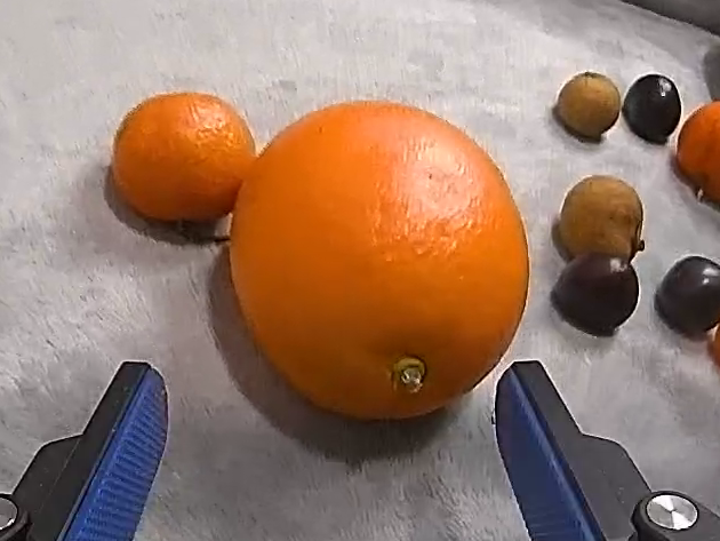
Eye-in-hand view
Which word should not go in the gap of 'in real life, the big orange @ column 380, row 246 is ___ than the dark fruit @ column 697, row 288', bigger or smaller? smaller
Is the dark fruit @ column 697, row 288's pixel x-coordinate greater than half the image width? yes
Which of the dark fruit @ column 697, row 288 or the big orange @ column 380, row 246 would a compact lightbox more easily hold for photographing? the dark fruit
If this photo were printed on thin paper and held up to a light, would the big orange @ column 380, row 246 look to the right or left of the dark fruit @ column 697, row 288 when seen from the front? left
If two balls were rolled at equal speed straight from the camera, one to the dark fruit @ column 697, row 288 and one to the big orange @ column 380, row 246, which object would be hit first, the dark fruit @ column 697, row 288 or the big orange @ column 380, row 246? the big orange
